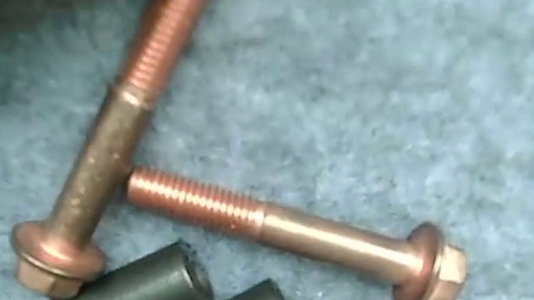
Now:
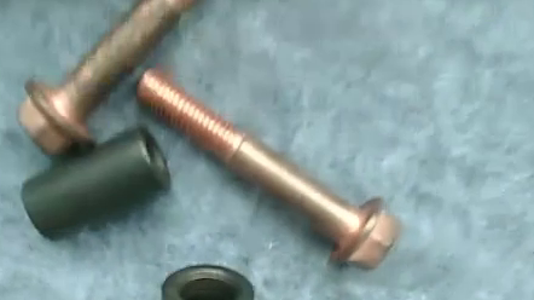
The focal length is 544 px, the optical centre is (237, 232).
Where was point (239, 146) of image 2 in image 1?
[264, 221]
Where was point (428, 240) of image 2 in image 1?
[495, 245]
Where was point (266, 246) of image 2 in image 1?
[315, 295]
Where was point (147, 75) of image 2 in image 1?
[135, 176]
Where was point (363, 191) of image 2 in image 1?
[409, 216]
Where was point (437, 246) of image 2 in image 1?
[507, 248]
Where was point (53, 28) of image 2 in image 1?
[9, 157]
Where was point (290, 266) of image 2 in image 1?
out of view
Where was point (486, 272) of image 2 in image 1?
out of view
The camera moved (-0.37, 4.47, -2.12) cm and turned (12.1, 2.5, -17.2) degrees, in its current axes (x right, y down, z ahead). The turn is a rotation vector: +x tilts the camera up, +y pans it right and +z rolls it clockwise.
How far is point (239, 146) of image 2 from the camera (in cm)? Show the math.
In image 1: (264, 221)
Lens distortion: small
With the camera's turn undone = (264, 221) rotated by (-12.1, -2.5, 17.2) degrees = (225, 341)
Parallax in y = 341 - 146 = 195 px
Pixels from centre = 341 - 232 = 109 px
Depth = (focal length * move down - pixels from centre * move ahead) / parallax = (544 * 4.47 - 109 * (-2.12)) / 195 = (2431.68 - (-231.08)) / 195 = 2662.76 / 195 = 13.7 cm
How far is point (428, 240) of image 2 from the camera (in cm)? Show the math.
In image 1: (495, 245)
Lens distortion: small
With the camera's turn undone = (495, 245) rotated by (-12.1, -2.5, 17.2) degrees = (444, 434)
Parallax in y = 434 - 240 = 194 px
Pixels from centre = 434 - 232 = 202 px
Depth = (focal length * move down - pixels from centre * move ahead) / parallax = (544 * 4.47 - 202 * (-2.12)) / 194 = (2431.68 - (-428.24)) / 194 = 2859.92 / 194 = 14.7 cm
